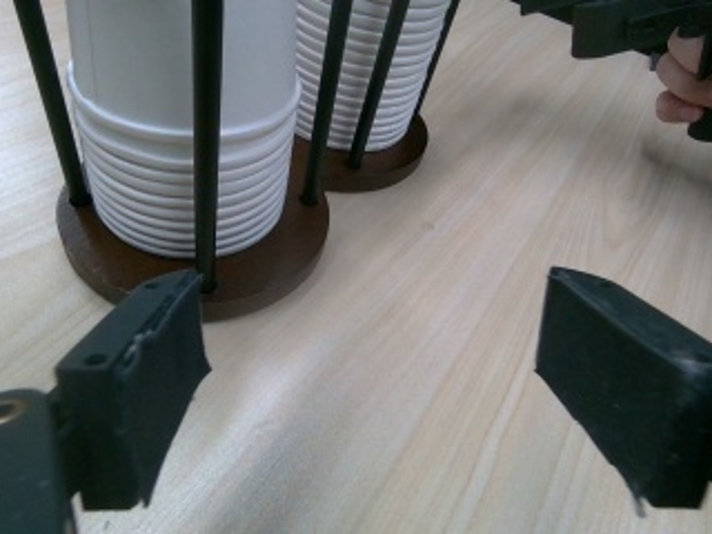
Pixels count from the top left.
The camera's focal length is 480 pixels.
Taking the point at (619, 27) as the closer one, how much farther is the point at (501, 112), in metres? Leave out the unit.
0.121

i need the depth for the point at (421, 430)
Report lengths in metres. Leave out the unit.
0.162

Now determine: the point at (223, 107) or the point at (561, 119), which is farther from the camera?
point at (561, 119)

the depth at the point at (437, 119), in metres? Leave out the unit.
0.309

